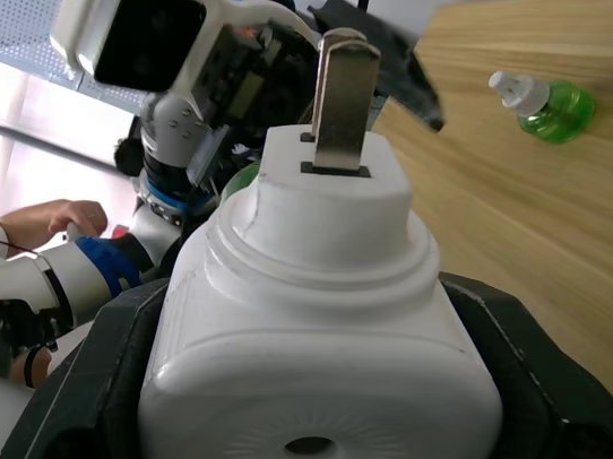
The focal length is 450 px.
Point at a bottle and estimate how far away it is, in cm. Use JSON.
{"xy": [554, 110], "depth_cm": 33.5}
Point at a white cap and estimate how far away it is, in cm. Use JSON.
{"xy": [524, 93], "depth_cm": 33.0}
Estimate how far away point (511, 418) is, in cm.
6.5
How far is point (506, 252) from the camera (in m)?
0.400
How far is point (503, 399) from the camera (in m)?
0.067
